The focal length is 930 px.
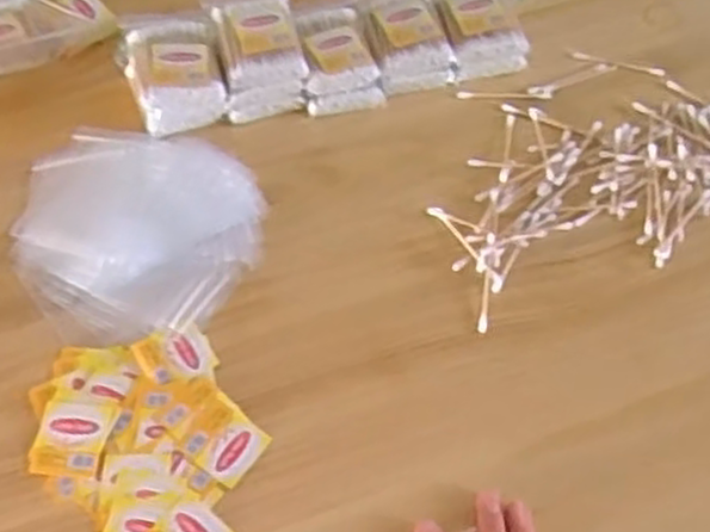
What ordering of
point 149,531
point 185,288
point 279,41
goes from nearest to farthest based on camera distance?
point 149,531, point 185,288, point 279,41

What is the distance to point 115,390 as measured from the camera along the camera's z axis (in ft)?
1.853

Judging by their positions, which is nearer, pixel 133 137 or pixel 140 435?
pixel 140 435

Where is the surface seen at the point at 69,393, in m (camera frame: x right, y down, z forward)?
(-0.173, 0.077, 0.565)

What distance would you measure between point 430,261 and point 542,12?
0.259 meters

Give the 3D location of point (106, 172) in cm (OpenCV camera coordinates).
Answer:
(-17.1, -6.4, 63.6)

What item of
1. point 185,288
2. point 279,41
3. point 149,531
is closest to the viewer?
point 149,531

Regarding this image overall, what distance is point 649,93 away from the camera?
2.329ft

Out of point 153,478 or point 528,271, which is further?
point 528,271

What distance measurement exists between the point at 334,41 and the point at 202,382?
27.8 cm

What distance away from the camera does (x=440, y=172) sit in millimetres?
663

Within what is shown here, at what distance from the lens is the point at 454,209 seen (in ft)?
2.115

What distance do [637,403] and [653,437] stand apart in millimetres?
22

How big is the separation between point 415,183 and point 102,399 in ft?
0.850

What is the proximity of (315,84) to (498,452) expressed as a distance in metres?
0.293

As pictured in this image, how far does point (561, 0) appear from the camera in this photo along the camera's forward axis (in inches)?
29.71

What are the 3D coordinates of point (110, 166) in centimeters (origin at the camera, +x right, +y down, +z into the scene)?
(-16.9, -6.9, 63.9)

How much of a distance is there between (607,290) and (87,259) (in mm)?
345

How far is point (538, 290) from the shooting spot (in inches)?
24.19

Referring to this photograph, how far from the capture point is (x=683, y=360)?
0.593 m

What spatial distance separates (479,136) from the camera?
0.680 metres

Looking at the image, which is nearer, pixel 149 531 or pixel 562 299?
pixel 149 531

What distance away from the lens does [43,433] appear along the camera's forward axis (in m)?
0.552
